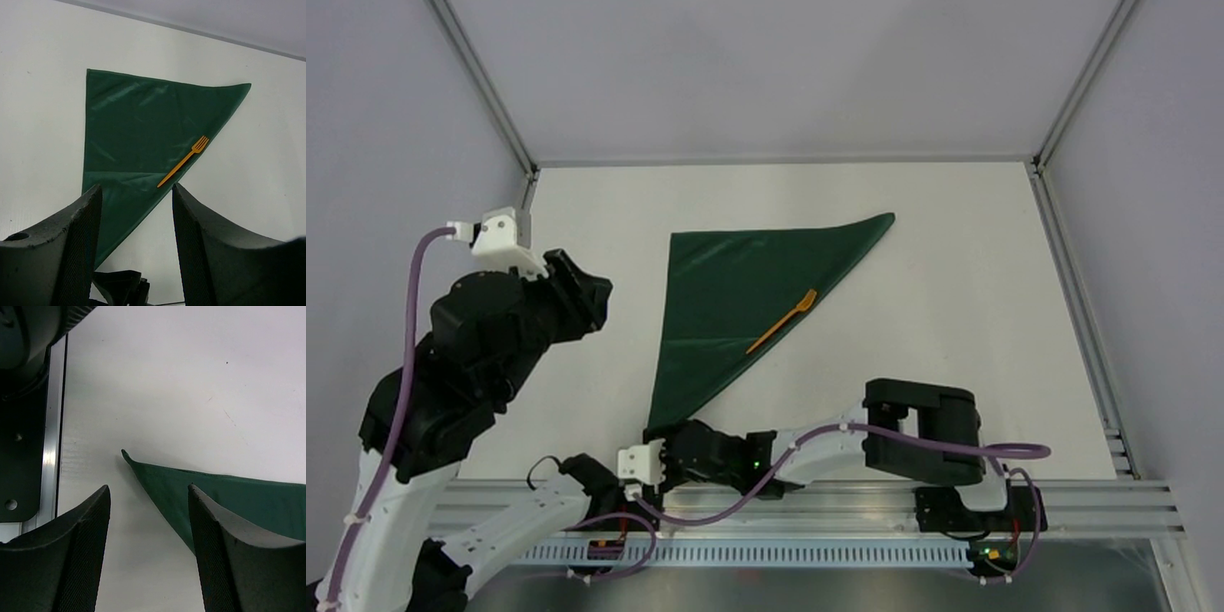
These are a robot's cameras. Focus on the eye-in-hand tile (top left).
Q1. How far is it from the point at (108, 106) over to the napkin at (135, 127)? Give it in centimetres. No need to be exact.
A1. 8 centimetres

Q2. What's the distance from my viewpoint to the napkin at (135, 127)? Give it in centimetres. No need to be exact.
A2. 58 centimetres

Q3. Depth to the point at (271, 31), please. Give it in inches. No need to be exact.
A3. 32 inches

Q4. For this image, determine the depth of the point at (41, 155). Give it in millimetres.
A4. 486 millimetres

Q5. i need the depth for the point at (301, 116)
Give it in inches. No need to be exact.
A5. 32 inches

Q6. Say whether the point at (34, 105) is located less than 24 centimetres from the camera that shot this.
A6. Nope

